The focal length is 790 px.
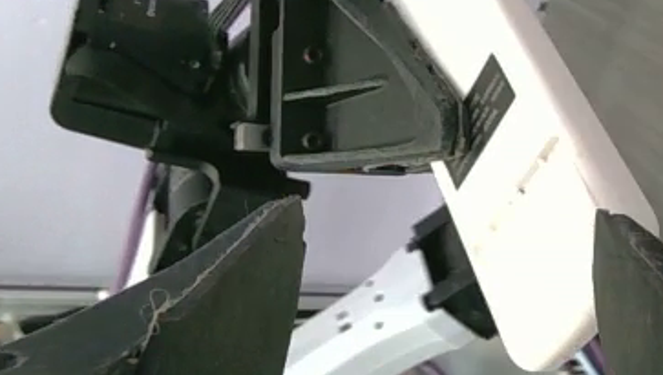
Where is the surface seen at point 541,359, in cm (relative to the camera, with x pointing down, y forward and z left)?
(4.0, 18.3, -4.9)

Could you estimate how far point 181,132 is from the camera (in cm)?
37.2

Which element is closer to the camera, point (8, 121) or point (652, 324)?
point (652, 324)

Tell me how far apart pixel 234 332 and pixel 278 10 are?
0.19 meters

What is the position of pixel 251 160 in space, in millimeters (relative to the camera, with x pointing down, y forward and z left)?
(-14, 392, 37)

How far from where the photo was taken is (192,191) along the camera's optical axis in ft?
1.30

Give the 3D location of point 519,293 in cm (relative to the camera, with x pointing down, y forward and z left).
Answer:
(2.6, 18.8, -4.6)

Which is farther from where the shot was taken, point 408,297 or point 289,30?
point 408,297

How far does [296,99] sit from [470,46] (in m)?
0.07

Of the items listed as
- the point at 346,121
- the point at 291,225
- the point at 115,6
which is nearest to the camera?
the point at 291,225

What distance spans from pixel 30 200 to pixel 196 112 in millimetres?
462

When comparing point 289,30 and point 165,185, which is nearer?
point 289,30

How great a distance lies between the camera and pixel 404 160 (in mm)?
232

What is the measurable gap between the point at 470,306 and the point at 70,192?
0.45 m

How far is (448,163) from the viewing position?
0.22m

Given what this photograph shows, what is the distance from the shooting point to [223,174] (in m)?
0.38

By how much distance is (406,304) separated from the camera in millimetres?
491

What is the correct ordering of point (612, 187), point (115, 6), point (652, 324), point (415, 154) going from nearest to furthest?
point (652, 324), point (612, 187), point (415, 154), point (115, 6)

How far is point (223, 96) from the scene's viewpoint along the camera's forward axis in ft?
1.20

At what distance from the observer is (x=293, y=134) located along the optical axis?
0.27 meters

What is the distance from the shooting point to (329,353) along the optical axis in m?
0.51

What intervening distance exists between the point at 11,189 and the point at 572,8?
52.5 cm

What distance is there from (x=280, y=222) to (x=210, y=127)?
24.5cm
